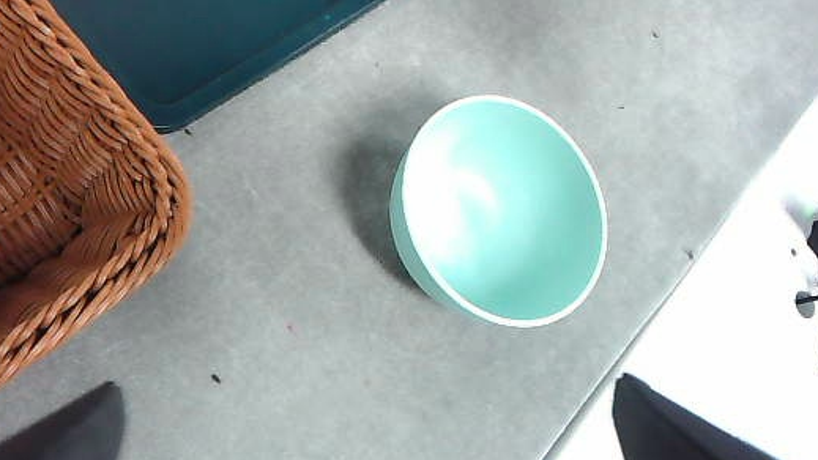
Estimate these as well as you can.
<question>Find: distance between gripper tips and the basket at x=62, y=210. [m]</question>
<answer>0.242</answer>
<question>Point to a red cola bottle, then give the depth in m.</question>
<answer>Not in frame.</answer>
